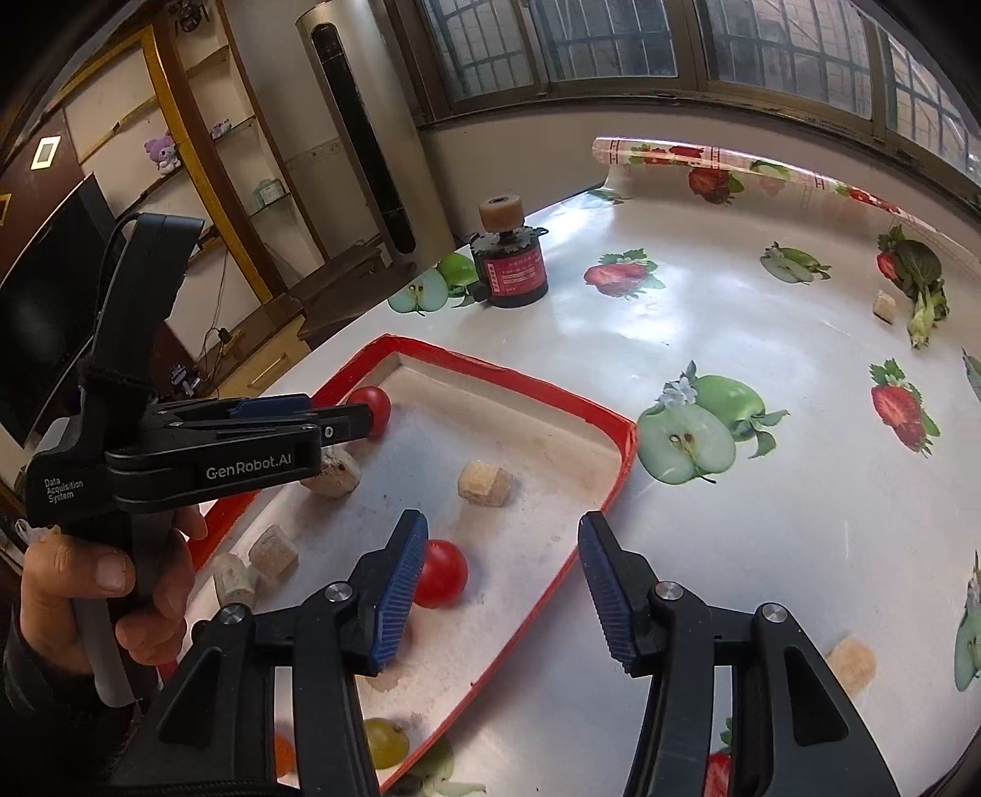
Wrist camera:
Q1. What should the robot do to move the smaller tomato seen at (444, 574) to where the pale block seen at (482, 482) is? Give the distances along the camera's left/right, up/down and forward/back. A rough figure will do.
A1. right by 2 cm, then up by 4 cm, then forward by 3 cm

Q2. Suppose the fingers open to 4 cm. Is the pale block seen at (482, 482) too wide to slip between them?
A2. no

